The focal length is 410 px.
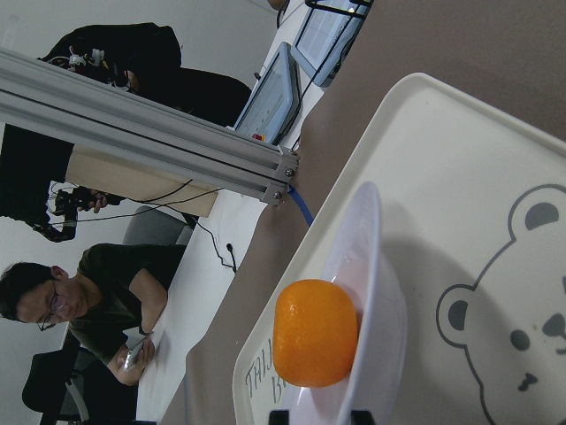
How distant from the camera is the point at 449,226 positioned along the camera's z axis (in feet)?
0.849

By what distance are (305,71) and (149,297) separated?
101.0cm

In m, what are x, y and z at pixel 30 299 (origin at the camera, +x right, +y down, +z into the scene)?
(-0.801, 0.281, 1.290)

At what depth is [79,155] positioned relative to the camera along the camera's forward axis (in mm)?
1058

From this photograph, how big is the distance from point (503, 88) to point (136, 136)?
0.331m

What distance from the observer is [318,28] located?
742mm

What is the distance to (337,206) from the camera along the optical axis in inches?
14.90

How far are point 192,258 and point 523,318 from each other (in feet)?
3.725

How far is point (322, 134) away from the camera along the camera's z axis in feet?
1.469

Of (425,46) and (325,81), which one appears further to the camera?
(325,81)

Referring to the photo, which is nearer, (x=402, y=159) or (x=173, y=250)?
(x=402, y=159)

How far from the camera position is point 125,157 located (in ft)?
1.402

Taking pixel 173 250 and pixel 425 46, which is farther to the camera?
pixel 173 250

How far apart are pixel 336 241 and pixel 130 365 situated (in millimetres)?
1132

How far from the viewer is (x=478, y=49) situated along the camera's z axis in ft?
0.914

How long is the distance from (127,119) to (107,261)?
1192 millimetres

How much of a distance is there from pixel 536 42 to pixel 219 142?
0.302 meters

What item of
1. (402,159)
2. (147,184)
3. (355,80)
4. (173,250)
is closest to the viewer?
(402,159)

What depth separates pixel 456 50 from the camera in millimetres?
298

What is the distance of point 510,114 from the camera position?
0.242 meters

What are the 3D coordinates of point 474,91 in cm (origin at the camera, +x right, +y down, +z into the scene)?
(12.8, -8.0, 27.3)

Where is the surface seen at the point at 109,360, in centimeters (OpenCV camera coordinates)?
(-64.1, 55.1, 150.1)

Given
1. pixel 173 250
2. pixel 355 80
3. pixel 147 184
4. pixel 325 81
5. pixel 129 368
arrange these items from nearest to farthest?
1. pixel 355 80
2. pixel 325 81
3. pixel 147 184
4. pixel 129 368
5. pixel 173 250
